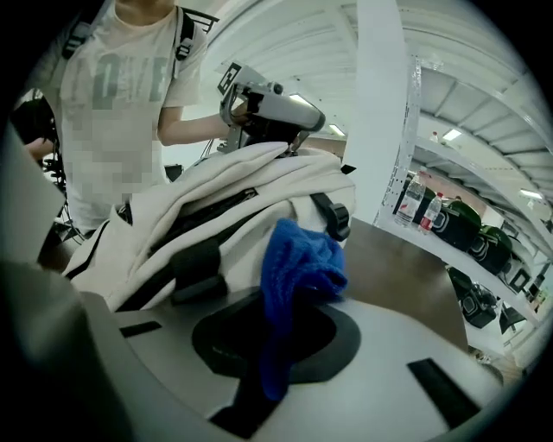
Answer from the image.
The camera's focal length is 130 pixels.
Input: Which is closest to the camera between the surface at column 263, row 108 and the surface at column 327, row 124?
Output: the surface at column 263, row 108
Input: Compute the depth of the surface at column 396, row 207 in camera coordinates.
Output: 51.2 centimeters
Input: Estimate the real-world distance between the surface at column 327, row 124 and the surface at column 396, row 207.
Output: 529.6 centimeters
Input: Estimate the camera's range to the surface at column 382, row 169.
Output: 42.2 centimeters
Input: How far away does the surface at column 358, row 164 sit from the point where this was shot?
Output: 47.7 centimeters
